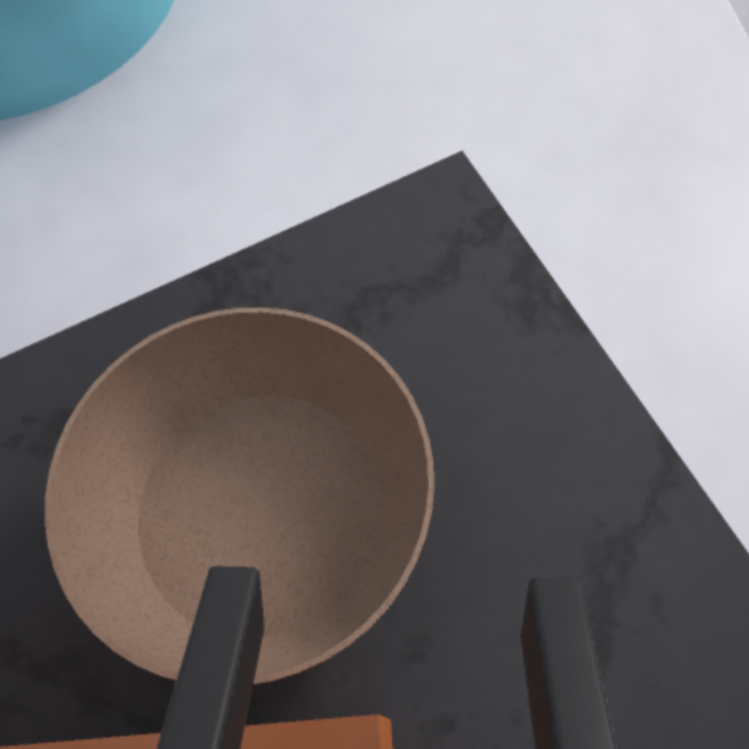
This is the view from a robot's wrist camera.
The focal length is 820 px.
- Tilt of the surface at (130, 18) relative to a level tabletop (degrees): 77
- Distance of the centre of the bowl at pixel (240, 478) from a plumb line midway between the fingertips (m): 0.058
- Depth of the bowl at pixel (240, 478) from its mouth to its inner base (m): 0.033
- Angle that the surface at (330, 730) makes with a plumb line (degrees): 90
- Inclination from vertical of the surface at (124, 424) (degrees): 23
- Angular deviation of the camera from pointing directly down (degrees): 23
